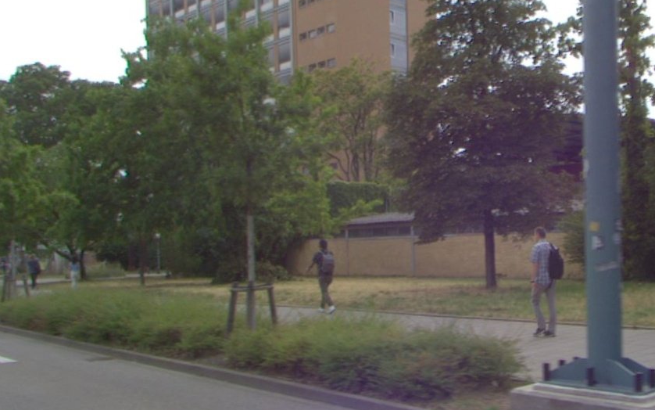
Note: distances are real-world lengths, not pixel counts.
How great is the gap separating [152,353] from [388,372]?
6770 mm

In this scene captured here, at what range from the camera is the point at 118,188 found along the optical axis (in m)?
38.0

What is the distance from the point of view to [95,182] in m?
36.4

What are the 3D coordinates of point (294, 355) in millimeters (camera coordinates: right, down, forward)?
(-403, 1816, 9755)

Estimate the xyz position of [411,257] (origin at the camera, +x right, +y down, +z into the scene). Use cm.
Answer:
(442, 260, 4023)

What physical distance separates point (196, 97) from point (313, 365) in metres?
4.33

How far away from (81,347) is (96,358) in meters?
2.06

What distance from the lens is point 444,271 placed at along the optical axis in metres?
38.3

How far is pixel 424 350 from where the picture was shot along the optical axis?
837 centimetres

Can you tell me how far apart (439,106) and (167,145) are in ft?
62.2

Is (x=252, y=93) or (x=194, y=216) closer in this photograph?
(x=252, y=93)

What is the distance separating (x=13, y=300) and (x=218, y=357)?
13.1 meters

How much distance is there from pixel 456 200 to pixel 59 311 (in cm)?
1373

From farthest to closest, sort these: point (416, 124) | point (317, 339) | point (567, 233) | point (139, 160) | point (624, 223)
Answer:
point (139, 160) → point (567, 233) → point (416, 124) → point (317, 339) → point (624, 223)

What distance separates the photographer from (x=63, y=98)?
7979 centimetres

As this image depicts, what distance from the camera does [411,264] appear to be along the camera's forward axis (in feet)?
132

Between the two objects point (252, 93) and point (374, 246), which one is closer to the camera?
point (252, 93)

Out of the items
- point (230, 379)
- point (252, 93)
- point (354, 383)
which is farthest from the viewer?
point (252, 93)

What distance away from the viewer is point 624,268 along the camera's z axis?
6.62 m

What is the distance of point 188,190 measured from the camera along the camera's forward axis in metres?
35.1

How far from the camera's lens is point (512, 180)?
25.8 metres

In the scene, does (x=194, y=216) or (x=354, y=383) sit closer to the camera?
(x=354, y=383)

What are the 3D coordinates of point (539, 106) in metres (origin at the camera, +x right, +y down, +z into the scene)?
(6.51, -2.95, 23.17)
